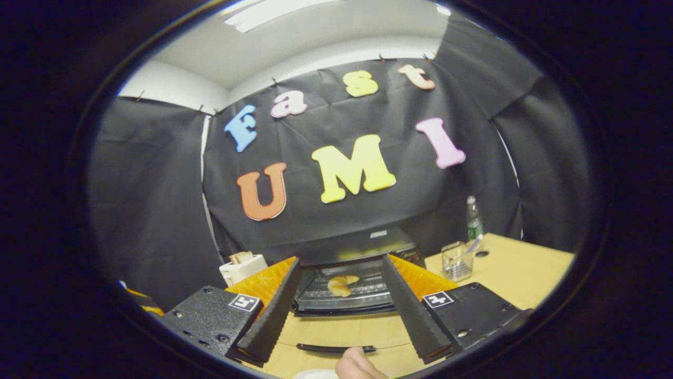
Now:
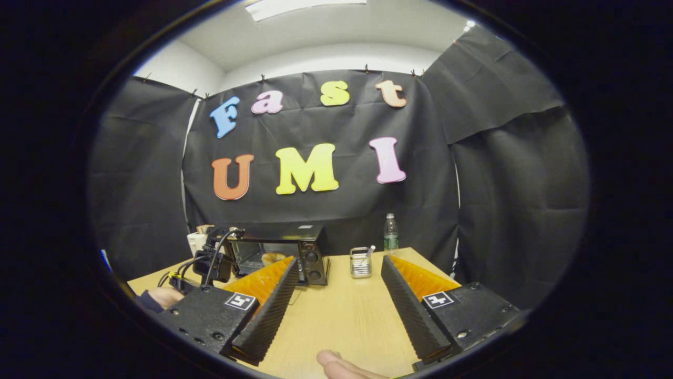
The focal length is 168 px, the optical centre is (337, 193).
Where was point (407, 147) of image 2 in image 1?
[454, 126]
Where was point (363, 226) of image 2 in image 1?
[433, 221]
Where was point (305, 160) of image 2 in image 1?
[349, 157]
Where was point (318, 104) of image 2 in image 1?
[346, 96]
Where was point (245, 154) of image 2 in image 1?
[275, 163]
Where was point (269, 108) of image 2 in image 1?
[292, 109]
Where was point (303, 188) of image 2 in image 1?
[354, 190]
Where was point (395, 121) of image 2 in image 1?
[432, 103]
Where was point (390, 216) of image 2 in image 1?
[471, 199]
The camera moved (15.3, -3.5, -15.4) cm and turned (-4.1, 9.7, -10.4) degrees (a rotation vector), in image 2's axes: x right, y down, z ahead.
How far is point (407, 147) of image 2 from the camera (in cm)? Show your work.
Match in image 1: (454, 126)
Lens distortion: too large to triangulate
Depth by eye ~ 89.7 cm
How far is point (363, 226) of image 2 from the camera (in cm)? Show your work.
Match in image 1: (433, 221)
Lens distortion: too large to triangulate
Depth by eye ~ 89.3 cm
